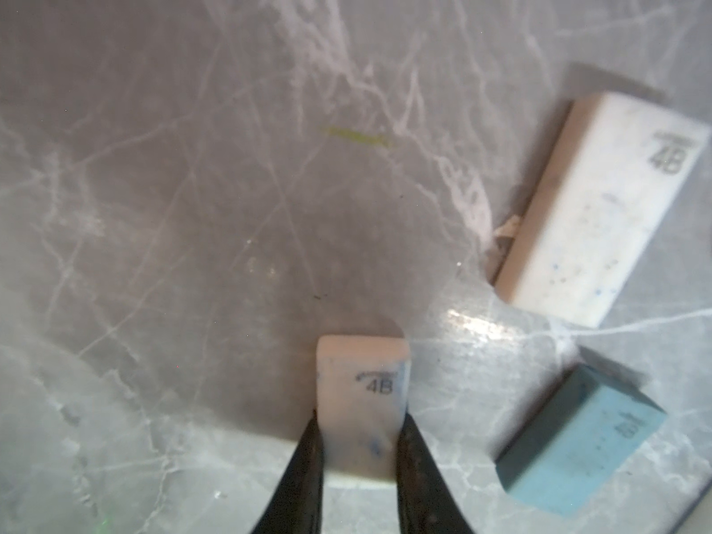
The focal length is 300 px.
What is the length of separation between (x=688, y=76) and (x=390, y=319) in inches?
3.27

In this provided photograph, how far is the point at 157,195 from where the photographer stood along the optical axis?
0.072m

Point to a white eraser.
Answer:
[363,370]

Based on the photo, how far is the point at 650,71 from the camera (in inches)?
2.43

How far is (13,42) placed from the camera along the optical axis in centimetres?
6.2

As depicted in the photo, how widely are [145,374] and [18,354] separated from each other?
36 millimetres

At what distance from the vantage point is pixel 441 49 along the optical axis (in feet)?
0.199

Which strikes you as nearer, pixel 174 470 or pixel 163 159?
pixel 163 159

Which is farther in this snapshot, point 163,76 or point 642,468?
point 642,468

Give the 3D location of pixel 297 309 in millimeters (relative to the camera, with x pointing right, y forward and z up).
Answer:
(-16, 82, -11)

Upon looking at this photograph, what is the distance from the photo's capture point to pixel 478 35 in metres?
0.060

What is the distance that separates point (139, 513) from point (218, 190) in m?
0.119

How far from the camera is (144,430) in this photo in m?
0.099

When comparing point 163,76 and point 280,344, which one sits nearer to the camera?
point 163,76

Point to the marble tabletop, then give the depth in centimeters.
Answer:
[152, 232], 7.6 centimeters

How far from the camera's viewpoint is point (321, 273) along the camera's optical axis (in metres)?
0.079

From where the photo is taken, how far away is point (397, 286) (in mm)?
79

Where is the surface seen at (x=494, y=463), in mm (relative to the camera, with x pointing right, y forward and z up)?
(47, 101, -62)

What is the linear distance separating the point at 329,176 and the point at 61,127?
2.38 inches
